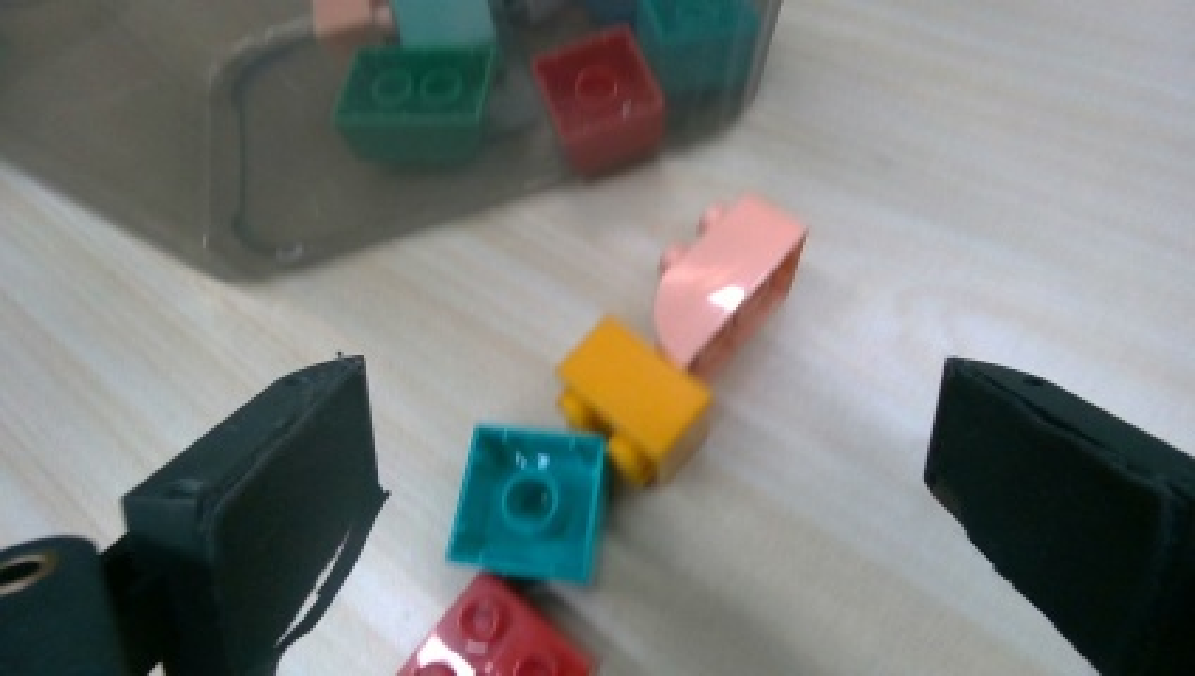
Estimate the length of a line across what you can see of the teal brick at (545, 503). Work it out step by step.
True size ≈ 3.3 cm
Edge pixels: (460, 486), (603, 515)
Size in the image = sqrt((603 - 460)^2 + (515 - 486)^2) = 146 px
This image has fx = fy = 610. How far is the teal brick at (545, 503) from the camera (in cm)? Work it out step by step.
Depth = focal length * true size / size in the image = 610 * 3.3 / 146 = 13.8 cm
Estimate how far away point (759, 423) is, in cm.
16.1
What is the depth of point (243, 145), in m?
0.146
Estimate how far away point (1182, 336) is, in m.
0.157
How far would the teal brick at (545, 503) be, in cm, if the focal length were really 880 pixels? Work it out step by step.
Depth = focal length * true size / size in the image = 880 * 3.3 / 146 = 19.9 cm
